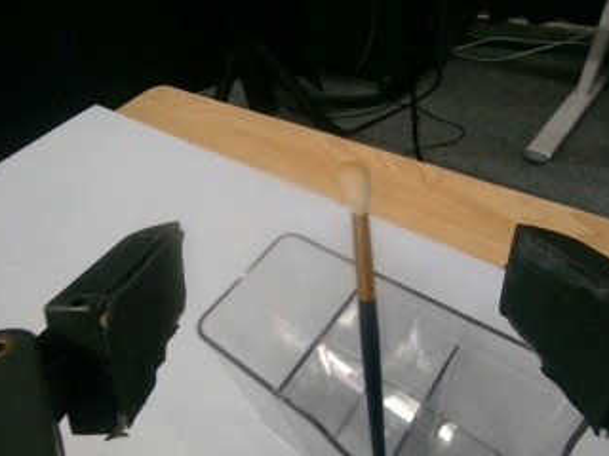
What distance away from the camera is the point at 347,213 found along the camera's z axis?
333mm

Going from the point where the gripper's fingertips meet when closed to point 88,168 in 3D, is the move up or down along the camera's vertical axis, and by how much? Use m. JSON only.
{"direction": "up", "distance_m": 0.071}

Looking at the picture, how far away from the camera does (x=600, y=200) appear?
1.086 meters

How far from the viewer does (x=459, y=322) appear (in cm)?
15.0

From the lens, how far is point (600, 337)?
2.63 inches

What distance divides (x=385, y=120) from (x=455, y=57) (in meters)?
0.495

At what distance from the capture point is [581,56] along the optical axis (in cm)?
154.5

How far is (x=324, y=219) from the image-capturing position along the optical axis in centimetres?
33.3

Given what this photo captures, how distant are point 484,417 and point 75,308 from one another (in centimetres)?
17.7

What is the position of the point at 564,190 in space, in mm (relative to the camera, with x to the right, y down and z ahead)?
(711, -102, 1129)

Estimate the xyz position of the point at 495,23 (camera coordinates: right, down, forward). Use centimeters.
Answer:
(85.1, -91.1, 183.1)

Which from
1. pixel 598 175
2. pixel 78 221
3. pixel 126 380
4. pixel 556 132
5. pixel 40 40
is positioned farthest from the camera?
pixel 556 132

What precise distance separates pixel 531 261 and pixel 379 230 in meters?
0.231

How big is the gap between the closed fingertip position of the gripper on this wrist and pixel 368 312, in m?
0.063

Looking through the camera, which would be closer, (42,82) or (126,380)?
(126,380)

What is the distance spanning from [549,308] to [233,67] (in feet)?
4.924

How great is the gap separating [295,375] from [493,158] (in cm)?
127.9

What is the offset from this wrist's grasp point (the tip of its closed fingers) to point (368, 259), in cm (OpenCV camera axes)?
(1.7, 0.6, 4.8)

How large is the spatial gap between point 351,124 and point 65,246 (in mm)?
1266

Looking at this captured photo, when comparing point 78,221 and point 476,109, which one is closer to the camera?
point 78,221

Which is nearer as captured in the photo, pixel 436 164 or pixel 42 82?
pixel 42 82

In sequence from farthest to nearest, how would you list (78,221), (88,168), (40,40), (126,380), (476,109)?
(476,109) → (40,40) → (88,168) → (78,221) → (126,380)

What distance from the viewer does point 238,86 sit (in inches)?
66.21

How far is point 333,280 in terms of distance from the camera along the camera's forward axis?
0.182 meters

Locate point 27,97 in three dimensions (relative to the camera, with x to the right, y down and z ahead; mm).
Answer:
(-699, -330, 1032)

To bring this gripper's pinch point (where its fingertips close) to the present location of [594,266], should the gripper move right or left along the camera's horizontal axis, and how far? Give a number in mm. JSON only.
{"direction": "right", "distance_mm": 43}

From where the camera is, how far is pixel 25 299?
0.327 meters
